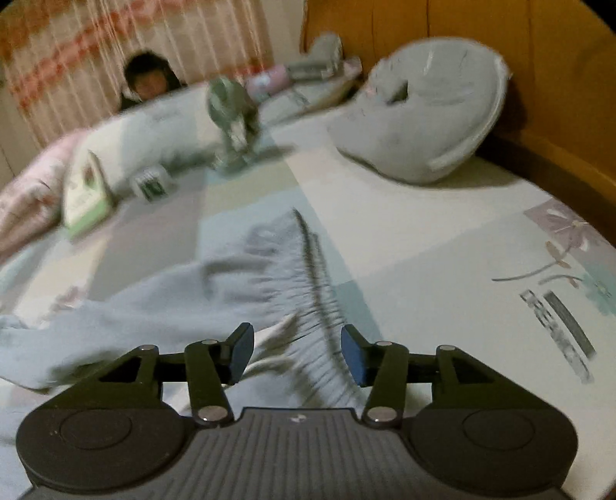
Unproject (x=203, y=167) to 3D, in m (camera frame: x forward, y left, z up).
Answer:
(0.639, 0.235, 0.236)

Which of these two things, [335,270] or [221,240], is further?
[221,240]

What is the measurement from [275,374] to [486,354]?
0.510 ft

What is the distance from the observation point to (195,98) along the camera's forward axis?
658 millimetres

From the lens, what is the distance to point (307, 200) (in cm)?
40.3

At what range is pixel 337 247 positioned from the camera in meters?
0.311

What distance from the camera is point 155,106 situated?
0.664 metres

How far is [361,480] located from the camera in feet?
0.124

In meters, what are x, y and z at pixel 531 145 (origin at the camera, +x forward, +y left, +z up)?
(0.275, -0.324, 0.166)

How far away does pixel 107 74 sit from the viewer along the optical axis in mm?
1531

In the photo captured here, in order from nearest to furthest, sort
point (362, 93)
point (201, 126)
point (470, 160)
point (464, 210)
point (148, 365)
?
1. point (148, 365)
2. point (464, 210)
3. point (470, 160)
4. point (362, 93)
5. point (201, 126)

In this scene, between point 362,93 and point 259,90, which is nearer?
point 362,93

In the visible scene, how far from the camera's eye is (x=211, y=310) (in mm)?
248

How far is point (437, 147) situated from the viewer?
0.304 meters

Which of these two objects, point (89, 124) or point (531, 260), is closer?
point (531, 260)

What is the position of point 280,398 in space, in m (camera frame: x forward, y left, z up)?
(0.162, 0.012, -0.082)

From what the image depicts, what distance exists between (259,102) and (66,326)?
85.1 cm

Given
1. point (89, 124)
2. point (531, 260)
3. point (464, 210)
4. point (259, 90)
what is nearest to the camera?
point (531, 260)

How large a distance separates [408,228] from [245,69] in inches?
88.47

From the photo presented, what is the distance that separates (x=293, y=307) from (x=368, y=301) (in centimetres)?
6.6

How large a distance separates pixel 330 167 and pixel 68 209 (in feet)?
2.462

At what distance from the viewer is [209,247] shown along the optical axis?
380 millimetres

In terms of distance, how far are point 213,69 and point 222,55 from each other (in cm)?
13.6
